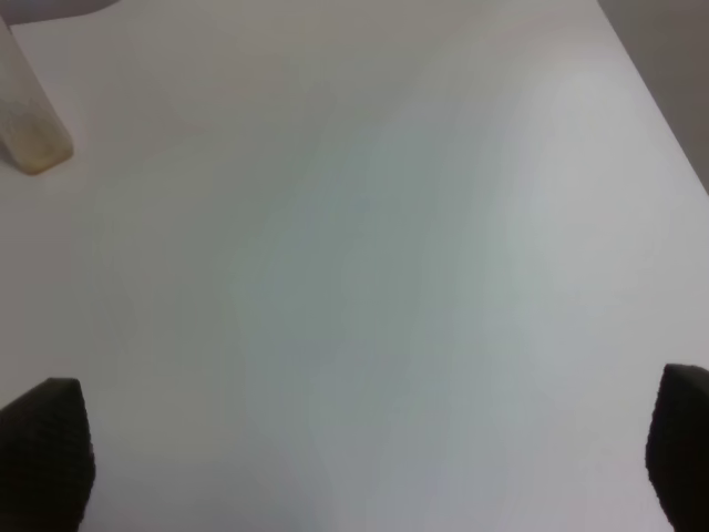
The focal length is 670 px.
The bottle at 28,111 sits 44.4 cm from the gripper's fingertips.
